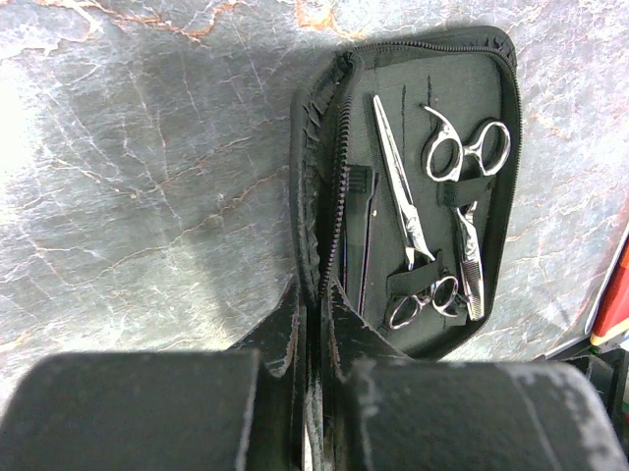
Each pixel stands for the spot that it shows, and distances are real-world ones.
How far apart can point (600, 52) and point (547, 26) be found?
0.06 metres

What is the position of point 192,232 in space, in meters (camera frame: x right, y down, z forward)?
(-0.053, -0.002, 0.160)

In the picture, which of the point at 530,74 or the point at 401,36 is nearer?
the point at 401,36

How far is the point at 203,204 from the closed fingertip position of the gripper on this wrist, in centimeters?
5.7

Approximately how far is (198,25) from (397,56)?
0.09 meters

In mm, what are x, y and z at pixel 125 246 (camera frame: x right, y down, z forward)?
(-76, 4, 149)

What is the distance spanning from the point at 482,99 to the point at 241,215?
0.474ft

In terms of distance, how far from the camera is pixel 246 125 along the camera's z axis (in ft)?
0.50

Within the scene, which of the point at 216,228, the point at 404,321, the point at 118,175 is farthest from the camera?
the point at 404,321

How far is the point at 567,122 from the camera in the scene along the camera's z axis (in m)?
0.26

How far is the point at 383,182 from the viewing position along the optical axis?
0.20 meters

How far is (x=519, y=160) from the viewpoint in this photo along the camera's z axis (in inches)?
9.24

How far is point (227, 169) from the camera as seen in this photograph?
156mm

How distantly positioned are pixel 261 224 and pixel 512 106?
0.16 m

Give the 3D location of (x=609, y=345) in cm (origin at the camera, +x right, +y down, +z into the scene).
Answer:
(35.3, 13.3, 46.4)

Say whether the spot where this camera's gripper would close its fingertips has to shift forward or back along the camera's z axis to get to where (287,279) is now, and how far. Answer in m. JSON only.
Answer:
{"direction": "forward", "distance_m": 0.046}

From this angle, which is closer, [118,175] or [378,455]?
[378,455]

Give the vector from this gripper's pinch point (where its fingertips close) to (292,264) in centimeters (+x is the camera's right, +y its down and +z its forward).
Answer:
(-1.2, -0.5, 4.3)

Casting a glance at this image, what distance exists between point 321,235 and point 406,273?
9.1cm

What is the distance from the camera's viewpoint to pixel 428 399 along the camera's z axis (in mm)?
32

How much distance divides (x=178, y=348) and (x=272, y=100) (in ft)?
0.40

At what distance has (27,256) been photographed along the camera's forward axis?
0.13 meters

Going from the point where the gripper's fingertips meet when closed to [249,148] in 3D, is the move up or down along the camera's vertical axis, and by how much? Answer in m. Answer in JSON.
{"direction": "up", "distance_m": 0.055}

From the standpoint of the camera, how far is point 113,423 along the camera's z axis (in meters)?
0.03

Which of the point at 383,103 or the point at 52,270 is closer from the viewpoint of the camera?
the point at 52,270

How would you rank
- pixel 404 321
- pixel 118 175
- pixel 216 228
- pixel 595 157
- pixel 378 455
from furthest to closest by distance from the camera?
pixel 595 157
pixel 404 321
pixel 216 228
pixel 118 175
pixel 378 455

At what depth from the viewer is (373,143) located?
0.18 m
